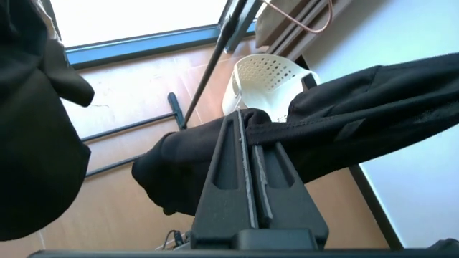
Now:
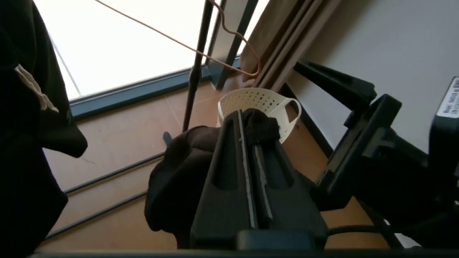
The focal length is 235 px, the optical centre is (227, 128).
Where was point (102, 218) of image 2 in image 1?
[101, 177]
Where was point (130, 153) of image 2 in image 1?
[132, 111]
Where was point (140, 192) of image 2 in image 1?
[141, 153]
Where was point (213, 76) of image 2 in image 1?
[226, 37]
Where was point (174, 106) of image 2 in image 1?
[181, 66]
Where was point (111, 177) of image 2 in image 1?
[111, 135]
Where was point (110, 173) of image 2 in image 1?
[110, 131]
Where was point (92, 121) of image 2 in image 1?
[91, 72]
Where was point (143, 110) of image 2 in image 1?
[147, 66]
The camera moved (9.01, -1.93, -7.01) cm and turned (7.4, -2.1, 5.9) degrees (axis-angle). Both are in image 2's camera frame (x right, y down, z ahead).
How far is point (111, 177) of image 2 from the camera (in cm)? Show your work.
Same point in image 1: (111, 135)
Lens distortion: small
Without the rotation = (111, 135) rotated by (-7.4, 2.1, -5.9) degrees = (123, 177)
Disparity in x = 123 - 111 = 12 px
Pixels from centre = 123 - 227 = -104 px
Depth = (focal length * move right - pixels from centre * move ahead) / disparity = (235 * 9.01 - (-104) * (-7.01)) / 12 = (2117.35 - 729.04) / 12 = 1388.31 / 12 = 115.7 cm
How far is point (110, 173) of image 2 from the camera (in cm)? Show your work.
Same point in image 1: (110, 131)
Lens distortion: small
Without the rotation = (110, 131) rotated by (-7.4, 2.1, -5.9) degrees = (122, 173)
Disparity in x = 122 - 110 = 12 px
Pixels from centre = 122 - 227 = -105 px
Depth = (focal length * move right - pixels from centre * move ahead) / disparity = (235 * 9.01 - (-105) * (-7.01)) / 12 = (2117.35 - 736.05) / 12 = 1381.3 / 12 = 115.1 cm
